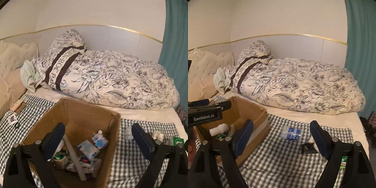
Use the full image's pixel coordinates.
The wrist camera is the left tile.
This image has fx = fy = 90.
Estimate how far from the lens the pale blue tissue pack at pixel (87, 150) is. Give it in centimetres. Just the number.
27.6
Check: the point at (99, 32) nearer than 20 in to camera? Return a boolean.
false
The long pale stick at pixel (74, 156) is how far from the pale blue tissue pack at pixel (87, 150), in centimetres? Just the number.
5.7
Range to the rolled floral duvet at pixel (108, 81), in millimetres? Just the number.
504
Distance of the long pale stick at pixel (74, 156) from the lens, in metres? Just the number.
0.242
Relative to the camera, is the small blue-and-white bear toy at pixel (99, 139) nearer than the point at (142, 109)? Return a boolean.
true
